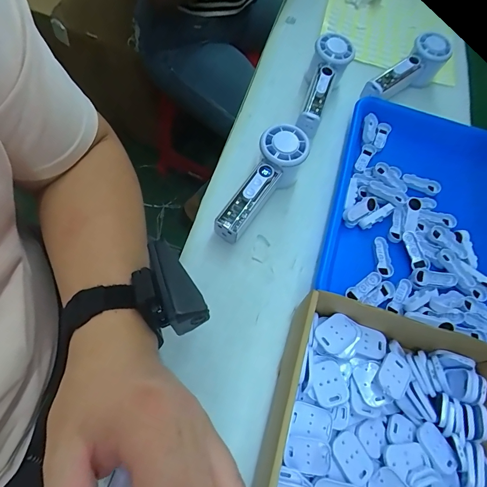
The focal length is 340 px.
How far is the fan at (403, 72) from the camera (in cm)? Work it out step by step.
Endpoints: (379, 98), (446, 37)
Actual span: about 13.1 cm
Apparent span = sqrt((446 - 379)^2 + (98 - 37)^2) = 91 px
Distance from the camera = focal length * actual span / apparent span = 340 * 13.1 / 91 = 48.9 cm
